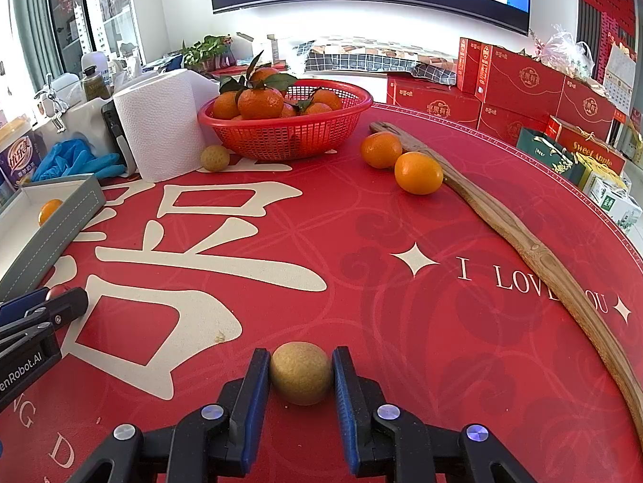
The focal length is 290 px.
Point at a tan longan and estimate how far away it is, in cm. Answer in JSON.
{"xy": [300, 372], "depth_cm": 10.4}
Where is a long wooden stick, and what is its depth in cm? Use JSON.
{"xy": [537, 260], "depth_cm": 14.9}
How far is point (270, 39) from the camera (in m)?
1.25
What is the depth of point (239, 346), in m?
0.14
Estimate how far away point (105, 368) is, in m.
0.13
